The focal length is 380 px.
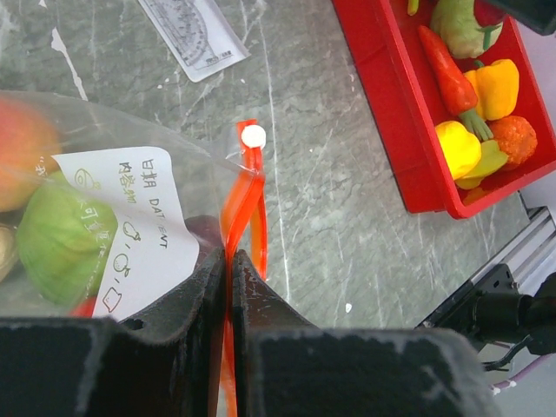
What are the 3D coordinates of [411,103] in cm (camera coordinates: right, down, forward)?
(15.0, -11.8, 43.8)

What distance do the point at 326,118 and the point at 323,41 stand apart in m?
0.104

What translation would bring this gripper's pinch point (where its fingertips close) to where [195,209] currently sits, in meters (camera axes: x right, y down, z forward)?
(-0.057, -0.017, 0.193)

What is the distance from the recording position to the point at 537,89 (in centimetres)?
58.5

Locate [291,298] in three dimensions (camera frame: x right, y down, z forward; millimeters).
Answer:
(13, 92, 388)

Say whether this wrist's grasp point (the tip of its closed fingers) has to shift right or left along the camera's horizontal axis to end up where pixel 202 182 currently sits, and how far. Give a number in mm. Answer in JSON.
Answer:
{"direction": "left", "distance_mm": 52}

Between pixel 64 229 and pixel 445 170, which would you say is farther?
pixel 445 170

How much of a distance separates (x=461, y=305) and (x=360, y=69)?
33.6cm

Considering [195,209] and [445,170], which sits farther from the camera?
[445,170]

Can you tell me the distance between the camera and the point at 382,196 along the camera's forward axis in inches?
19.11

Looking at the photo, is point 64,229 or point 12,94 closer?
point 64,229

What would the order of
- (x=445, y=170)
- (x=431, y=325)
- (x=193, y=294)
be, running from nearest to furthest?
1. (x=193, y=294)
2. (x=445, y=170)
3. (x=431, y=325)

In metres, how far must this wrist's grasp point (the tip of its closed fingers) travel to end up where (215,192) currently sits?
0.216

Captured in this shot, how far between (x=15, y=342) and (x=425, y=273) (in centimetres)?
52.3

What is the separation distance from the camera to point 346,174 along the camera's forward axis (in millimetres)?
458

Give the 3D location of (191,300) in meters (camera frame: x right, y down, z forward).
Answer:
(-0.021, 0.022, 0.090)

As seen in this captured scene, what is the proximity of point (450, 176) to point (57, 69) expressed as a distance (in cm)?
40.8

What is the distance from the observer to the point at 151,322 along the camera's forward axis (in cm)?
7.4

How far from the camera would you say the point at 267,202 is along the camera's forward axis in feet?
1.280

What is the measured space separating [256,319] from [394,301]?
42.2 cm

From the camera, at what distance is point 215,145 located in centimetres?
36.8

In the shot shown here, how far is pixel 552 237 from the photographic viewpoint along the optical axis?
2.280 ft

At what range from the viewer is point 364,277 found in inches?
17.55

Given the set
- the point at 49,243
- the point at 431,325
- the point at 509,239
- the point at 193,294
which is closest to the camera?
the point at 193,294

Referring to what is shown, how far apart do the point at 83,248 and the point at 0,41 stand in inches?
7.91

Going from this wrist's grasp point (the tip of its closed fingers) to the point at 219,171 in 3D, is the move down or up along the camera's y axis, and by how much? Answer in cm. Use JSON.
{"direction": "up", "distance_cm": 5.4}

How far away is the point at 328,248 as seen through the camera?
42.5 cm
